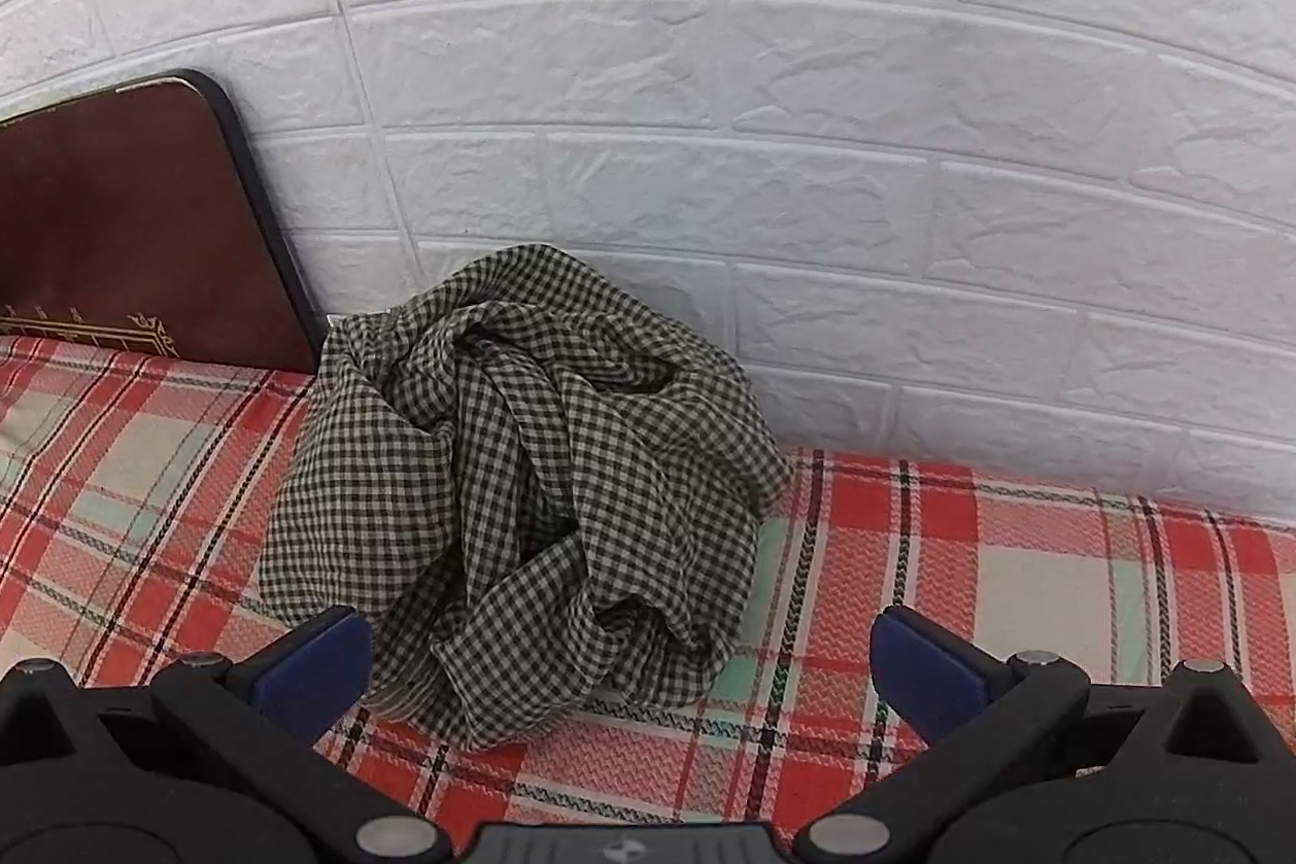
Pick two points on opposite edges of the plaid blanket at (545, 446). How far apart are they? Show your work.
True span ≈ 24.0 cm
Edge pixels: (454, 743), (598, 275)
Apparent span = sqrt((598 - 454)^2 + (743 - 275)^2) = 490 px
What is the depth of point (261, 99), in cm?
39.9
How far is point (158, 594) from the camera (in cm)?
42.8
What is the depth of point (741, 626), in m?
0.352
